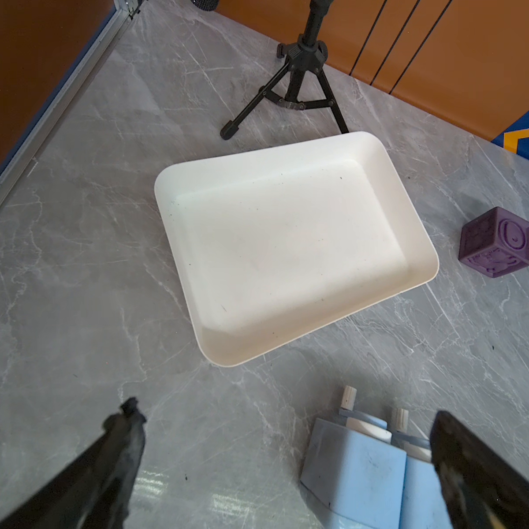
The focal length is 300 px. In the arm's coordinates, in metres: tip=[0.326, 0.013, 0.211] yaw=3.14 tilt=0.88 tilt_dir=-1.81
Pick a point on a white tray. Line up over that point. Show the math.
White tray: at (297, 236)
Spot straight below the gripper: (234, 400)
Error right in the image ≈ 0.062 m
Error up in the image ≈ 0.163 m
Image right, in the arm's axes = (cos(yaw), sin(yaw)) = (cos(3.14), sin(3.14)) = (-1.000, 0.002)
Image up, in the arm's axes = (-sin(yaw), cos(yaw)) = (-0.002, -1.000)
Move = error right × image right + error up × image up = 0.062 × (-1.000, 0.002) + 0.163 × (-0.002, -1.000) = (-0.062, -0.163) m
Goal = tip + move = (0.326, 0.013) + (-0.062, -0.163) = (0.264, -0.150) m
Length of the move = √((-0.062)² + (-0.163)²) = 0.174 m
Lined up before moving (within 0.02 m)? 0.174 ≥ 0.02, so no
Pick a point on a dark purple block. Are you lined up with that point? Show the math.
Dark purple block: at (497, 237)
Spot straight below the gripper: (234, 400)
Error right in the image ≈ 0.296 m
Error up in the image ≈ 0.165 m
Image right, in the arm's axes = (cos(yaw), sin(yaw)) = (cos(3.14), sin(3.14)) = (-1.000, 0.002)
Image up, in the arm's axes = (-sin(yaw), cos(yaw)) = (-0.002, -1.000)
Move = error right × image right + error up × image up = 0.296 × (-1.000, 0.002) + 0.165 × (-0.002, -1.000) = (-0.296, -0.164) m
Goal = tip + move = (0.326, 0.013) + (-0.296, -0.164) = (0.030, -0.151) m
Length of the move = √((-0.296)² + (-0.164)²) = 0.338 m
Lined up (within 0.02 m)? 0.338 ≥ 0.02, so no
